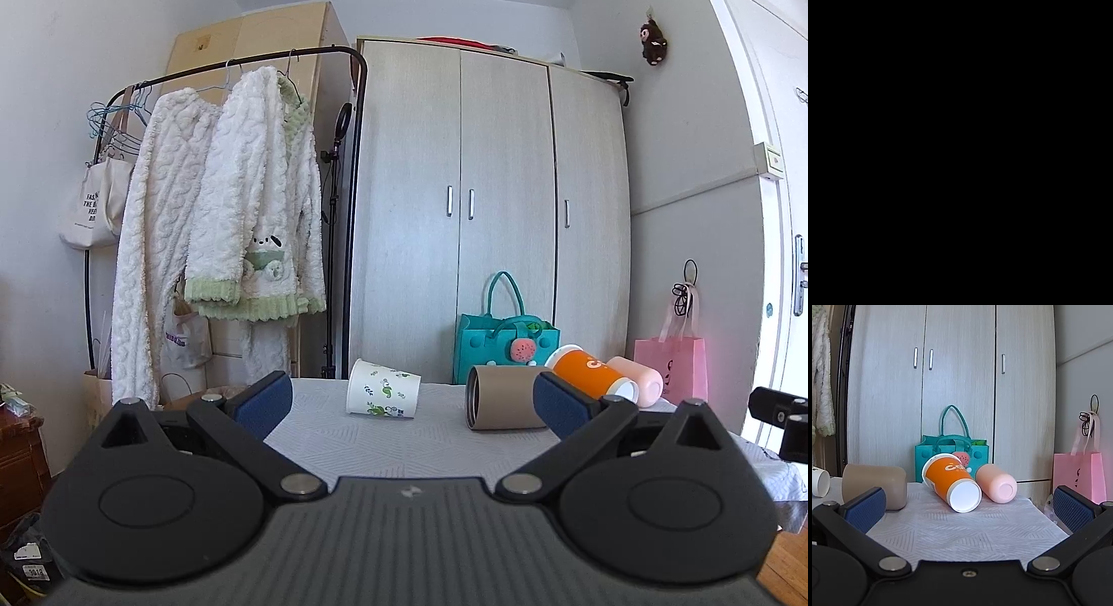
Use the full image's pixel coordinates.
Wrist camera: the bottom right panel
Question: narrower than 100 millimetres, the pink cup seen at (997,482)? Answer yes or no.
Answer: Yes

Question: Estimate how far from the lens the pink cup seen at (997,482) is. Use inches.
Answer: 18.9 inches

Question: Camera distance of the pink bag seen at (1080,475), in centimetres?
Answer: 97.6 centimetres

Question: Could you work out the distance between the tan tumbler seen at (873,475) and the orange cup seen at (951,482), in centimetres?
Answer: 13.2 centimetres

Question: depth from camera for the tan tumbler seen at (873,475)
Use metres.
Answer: 0.403 metres

